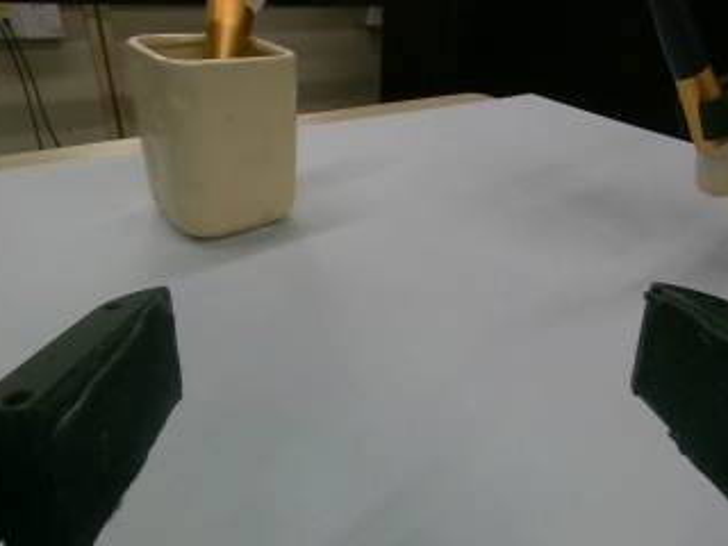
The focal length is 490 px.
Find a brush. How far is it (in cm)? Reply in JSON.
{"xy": [726, 155], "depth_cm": 27.8}
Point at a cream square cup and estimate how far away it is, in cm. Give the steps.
Location: (214, 103)
Opposite edges: (211, 60), (211, 237)
Size in pixels = 237 − 60 = 177 px
Real size ≈ 10.3 cm
Distance from the camera = focal length × real size / size in pixels = 490 × 10.3 / 177 = 28.5 cm
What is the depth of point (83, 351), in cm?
6.8
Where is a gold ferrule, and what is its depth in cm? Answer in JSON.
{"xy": [699, 89], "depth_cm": 26.9}
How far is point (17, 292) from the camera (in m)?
0.26
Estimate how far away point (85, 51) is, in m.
1.26
